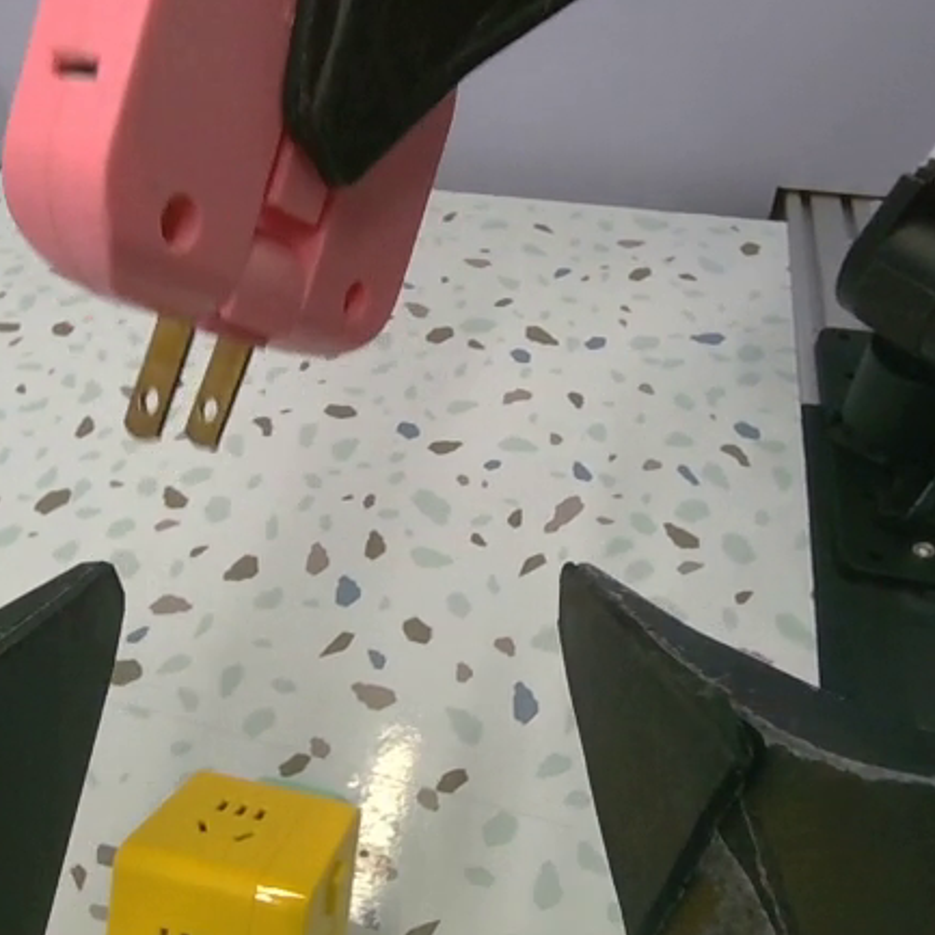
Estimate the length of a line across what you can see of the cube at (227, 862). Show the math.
True span ~ 7.1 cm
Edge pixels: (115, 862), (355, 862)
Apparent span = 355 - 115 = 240 px
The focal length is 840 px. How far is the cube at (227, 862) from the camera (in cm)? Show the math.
Depth = focal length * true span / apparent span = 840 * 7.1 / 240 = 24.9 cm
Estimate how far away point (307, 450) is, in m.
0.497
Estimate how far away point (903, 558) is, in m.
0.404
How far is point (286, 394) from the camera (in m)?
0.536
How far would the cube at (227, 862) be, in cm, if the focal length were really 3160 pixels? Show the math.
Depth = focal length * true span / apparent span = 3160 * 7.1 / 240 = 93.5 cm
